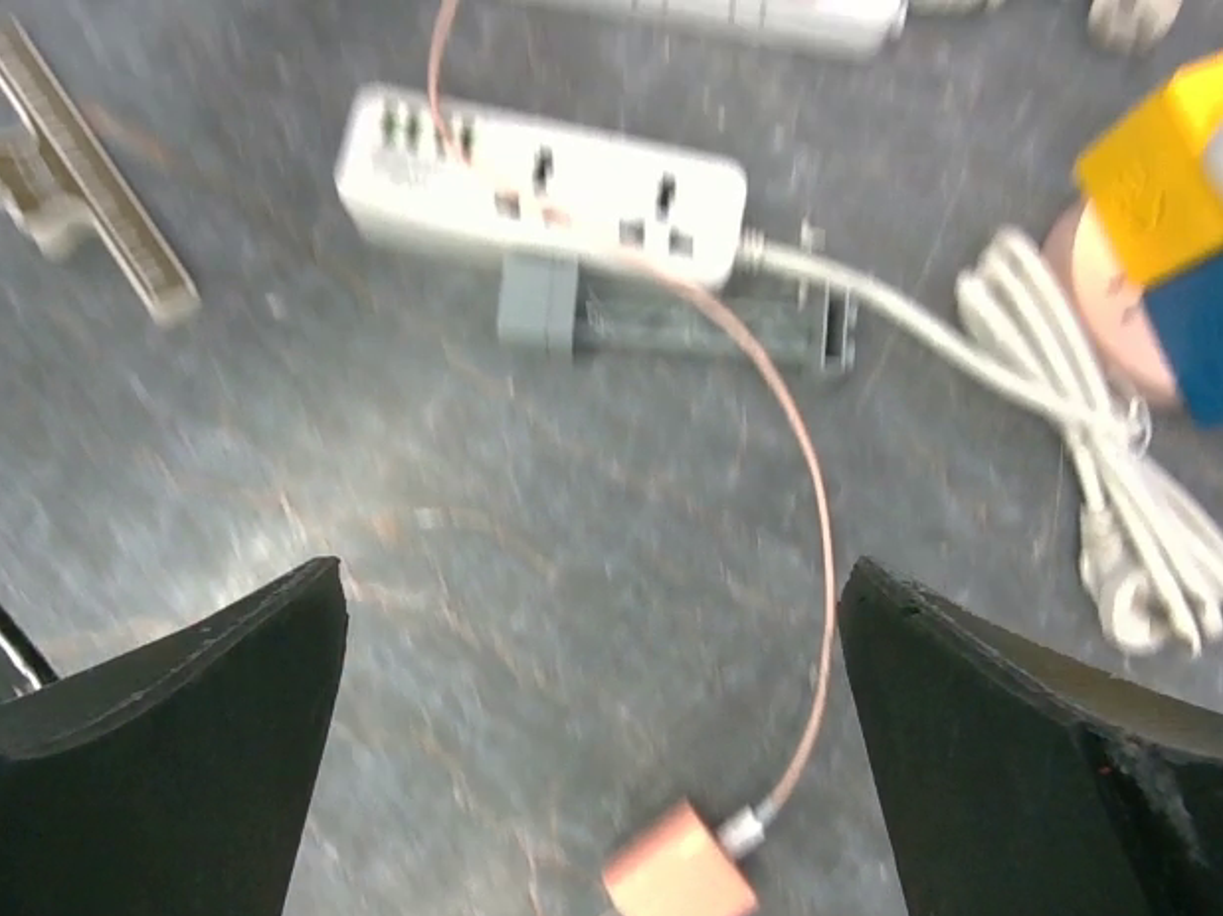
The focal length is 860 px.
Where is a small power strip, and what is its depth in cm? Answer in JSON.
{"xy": [561, 188], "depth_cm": 33.3}
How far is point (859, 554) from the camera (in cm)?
34.8
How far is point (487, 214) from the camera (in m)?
0.33
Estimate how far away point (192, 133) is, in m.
0.36
